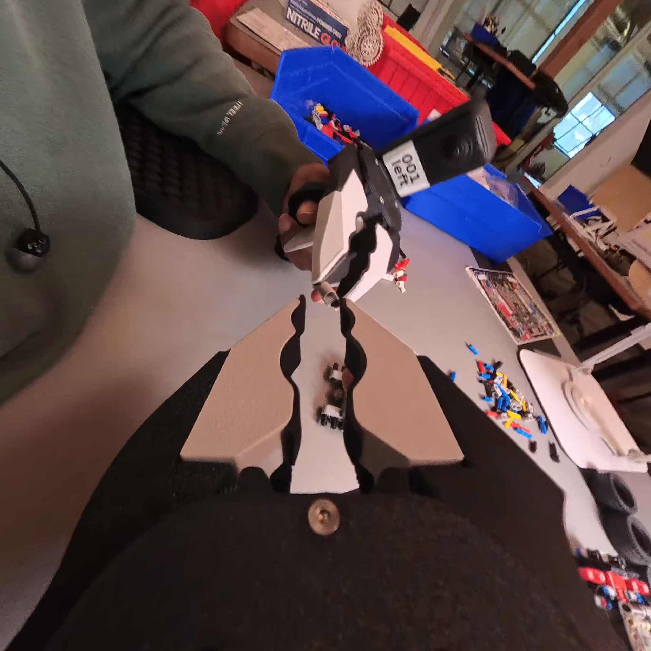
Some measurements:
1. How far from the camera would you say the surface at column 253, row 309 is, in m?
The camera is 0.25 m from the surface at column 253, row 309.
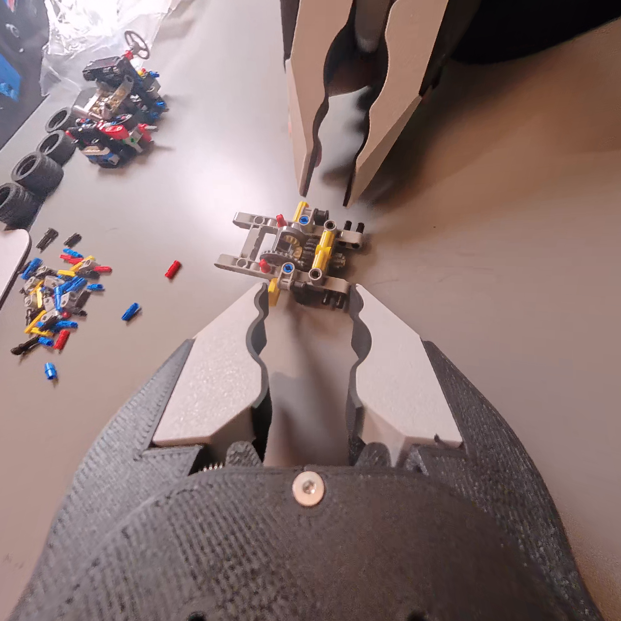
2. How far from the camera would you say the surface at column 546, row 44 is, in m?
The camera is 0.18 m from the surface at column 546, row 44.
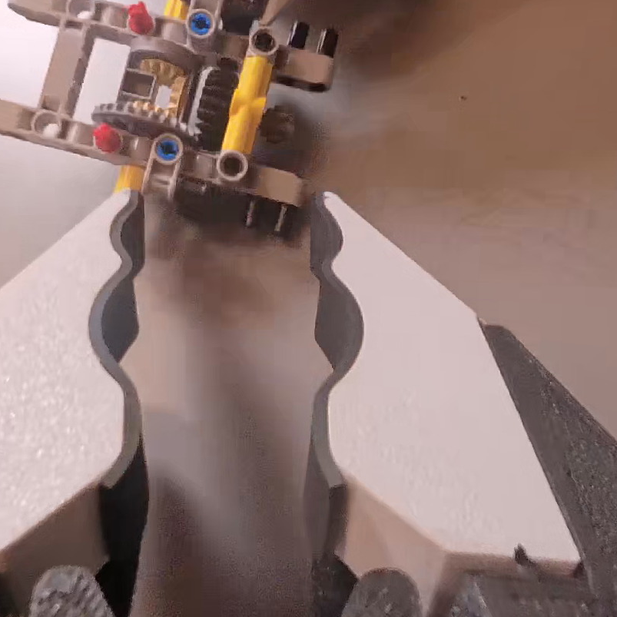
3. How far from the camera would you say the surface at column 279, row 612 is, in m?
The camera is 0.14 m from the surface at column 279, row 612.
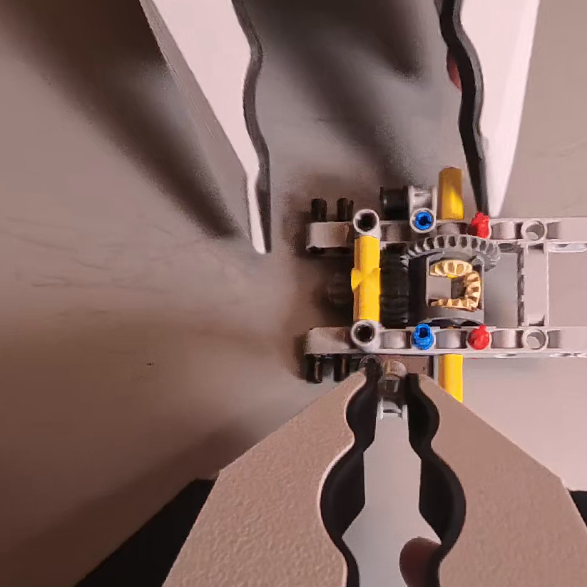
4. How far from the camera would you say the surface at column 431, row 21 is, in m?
The camera is 0.22 m from the surface at column 431, row 21.
